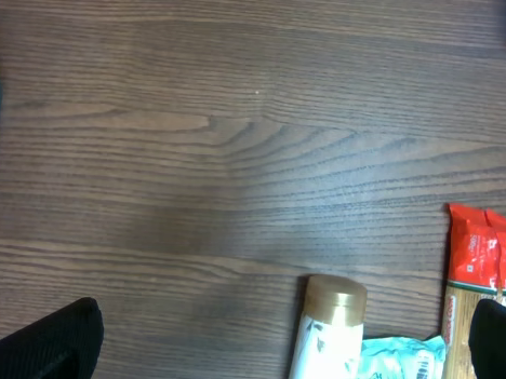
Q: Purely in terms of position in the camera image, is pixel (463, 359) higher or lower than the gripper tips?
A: Lower.
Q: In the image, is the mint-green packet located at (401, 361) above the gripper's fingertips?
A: No.
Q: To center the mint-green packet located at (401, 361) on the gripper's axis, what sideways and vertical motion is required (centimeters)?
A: 9.8 centimeters to the right, 17.2 centimeters down.
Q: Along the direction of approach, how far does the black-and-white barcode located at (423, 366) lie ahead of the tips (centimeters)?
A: 12.2 centimeters.
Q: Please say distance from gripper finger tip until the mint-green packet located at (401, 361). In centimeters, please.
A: 23.3 centimeters.
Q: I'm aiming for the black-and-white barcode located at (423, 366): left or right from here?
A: Right.
